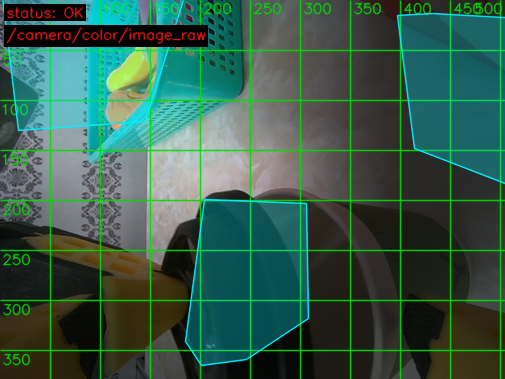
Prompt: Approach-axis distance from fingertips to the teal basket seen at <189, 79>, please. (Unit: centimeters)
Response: 22.4 centimeters

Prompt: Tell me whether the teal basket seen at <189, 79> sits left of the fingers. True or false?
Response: True

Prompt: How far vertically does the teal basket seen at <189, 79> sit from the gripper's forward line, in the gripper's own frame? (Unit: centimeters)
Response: 4.3 centimeters up

